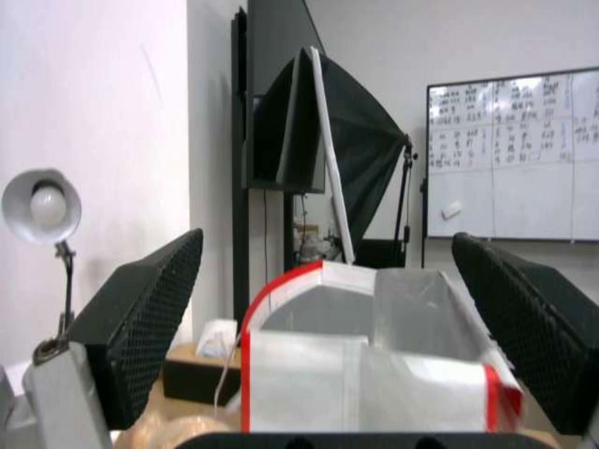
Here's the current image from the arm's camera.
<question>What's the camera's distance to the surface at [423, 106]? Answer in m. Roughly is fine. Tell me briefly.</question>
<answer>2.5 m.</answer>
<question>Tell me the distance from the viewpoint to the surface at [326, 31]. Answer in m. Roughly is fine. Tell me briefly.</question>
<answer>Looks like 2.8 m.</answer>
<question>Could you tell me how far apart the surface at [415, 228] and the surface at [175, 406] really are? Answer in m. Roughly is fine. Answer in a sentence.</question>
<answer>They're about 2.3 m apart.</answer>
